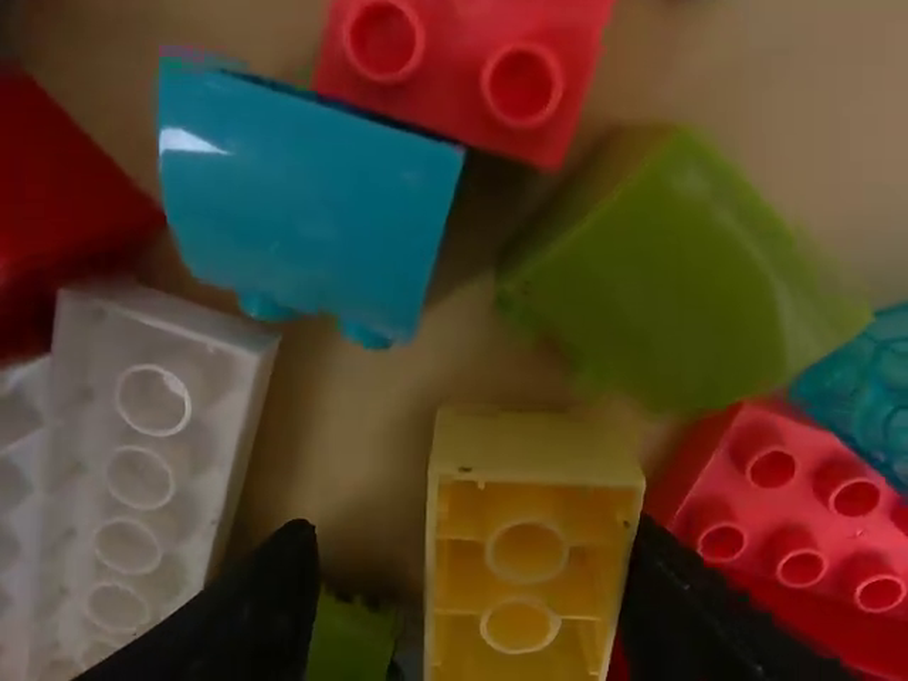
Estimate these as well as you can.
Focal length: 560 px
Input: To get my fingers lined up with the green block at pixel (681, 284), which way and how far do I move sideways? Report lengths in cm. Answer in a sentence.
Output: The horizontal offset in the image from the tool tip to the green block at pixel (681, 284) is 2.5 centimeters right.
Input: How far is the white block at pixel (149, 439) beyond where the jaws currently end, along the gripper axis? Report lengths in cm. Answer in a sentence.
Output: The forward distance from the fingertips along the tool axis to the white block at pixel (149, 439) is 0.8 centimeters.
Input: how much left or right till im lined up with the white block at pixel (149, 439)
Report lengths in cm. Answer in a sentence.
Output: Taken left-right from the claw, the white block at pixel (149, 439) is located 5.5 centimeters left.
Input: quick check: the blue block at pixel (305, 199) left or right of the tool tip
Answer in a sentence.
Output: Relative to the gripper, the blue block at pixel (305, 199) is on the left.
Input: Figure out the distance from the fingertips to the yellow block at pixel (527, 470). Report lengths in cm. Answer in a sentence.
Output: The separation between the fingertips and the yellow block at pixel (527, 470) measures 2.2 centimeters.
